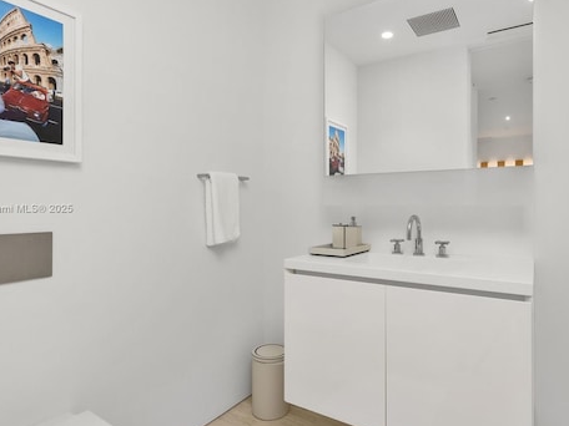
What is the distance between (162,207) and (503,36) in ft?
5.37

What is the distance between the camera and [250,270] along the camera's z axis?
2260 mm

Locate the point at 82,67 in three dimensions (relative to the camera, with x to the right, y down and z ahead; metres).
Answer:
(-0.74, -0.54, 1.49)

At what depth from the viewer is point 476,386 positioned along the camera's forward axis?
125cm

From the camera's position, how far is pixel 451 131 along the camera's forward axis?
167 cm

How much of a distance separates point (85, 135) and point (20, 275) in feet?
1.78

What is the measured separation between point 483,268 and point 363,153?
80cm

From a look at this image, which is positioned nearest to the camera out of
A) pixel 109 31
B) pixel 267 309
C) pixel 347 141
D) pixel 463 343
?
pixel 463 343

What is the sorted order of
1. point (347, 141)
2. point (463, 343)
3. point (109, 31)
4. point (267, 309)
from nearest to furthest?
point (463, 343) → point (109, 31) → point (347, 141) → point (267, 309)

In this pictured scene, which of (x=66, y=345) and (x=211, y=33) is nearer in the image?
(x=66, y=345)

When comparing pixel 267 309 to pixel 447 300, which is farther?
pixel 267 309

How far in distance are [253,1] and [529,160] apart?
5.72 ft

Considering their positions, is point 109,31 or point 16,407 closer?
point 16,407

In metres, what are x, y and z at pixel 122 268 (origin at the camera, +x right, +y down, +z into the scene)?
(-0.66, 0.23, 1.63)

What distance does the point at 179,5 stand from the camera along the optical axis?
1842mm

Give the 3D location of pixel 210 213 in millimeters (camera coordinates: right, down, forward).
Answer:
(-362, 2, 1942)

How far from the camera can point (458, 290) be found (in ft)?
4.24

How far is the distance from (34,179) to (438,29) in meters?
1.73

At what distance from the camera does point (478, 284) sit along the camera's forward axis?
48.9 inches

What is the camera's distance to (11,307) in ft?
4.31

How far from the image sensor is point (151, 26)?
67.9 inches

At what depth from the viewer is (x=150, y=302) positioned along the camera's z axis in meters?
1.74

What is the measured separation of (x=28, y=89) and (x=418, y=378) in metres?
1.67
